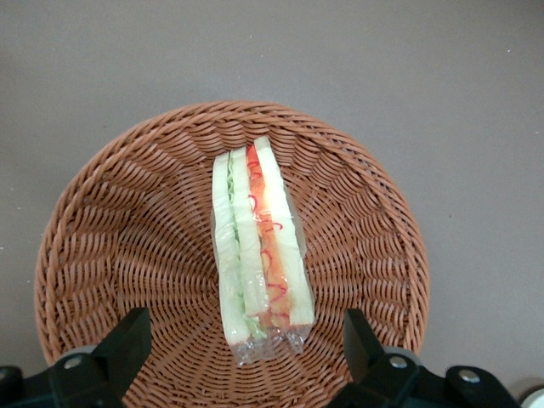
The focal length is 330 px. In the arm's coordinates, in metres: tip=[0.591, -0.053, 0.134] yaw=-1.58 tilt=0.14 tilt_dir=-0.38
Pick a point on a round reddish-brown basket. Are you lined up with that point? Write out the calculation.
Round reddish-brown basket: at (102, 255)
Spot straight below the gripper: (250, 309)
Error right in the image ≈ -0.124 m
Error up in the image ≈ 0.010 m
Image right, in the arm's axes = (cos(yaw), sin(yaw)) = (cos(-1.58), sin(-1.58)) = (-0.009, -1.000)
Image up, in the arm's axes = (-sin(yaw), cos(yaw)) = (1.000, -0.009)
Move = error right × image right + error up × image up = -0.124 × (-0.009, -1.000) + 0.010 × (1.000, -0.009) = (0.011, 0.124) m
Goal = tip + move = (0.591, -0.053) + (0.011, 0.124) = (0.602, 0.071) m
Distance to move = √(0.011² + 0.124²) = 0.124 m
Lined up (within 0.02 m)? 0.124 ≥ 0.02, so no
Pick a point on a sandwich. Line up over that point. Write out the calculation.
Sandwich: at (259, 252)
Spot straight below the gripper: (250, 309)
Error right in the image ≈ 0.006 m
Error up in the image ≈ 0.026 m
Image right, in the arm's axes = (cos(yaw), sin(yaw)) = (cos(-1.58), sin(-1.58)) = (-0.009, -1.000)
Image up, in the arm's axes = (-sin(yaw), cos(yaw)) = (1.000, -0.009)
Move = error right × image right + error up × image up = 0.006 × (-0.009, -1.000) + 0.026 × (1.000, -0.009) = (0.026, -0.006) m
Goal = tip + move = (0.591, -0.053) + (0.026, -0.006) = (0.617, -0.059) m
Distance to move = √(0.026² + (-0.006)²) = 0.027 m
Lined up before the move (within 0.02 m)? 0.027 ≥ 0.02, so no
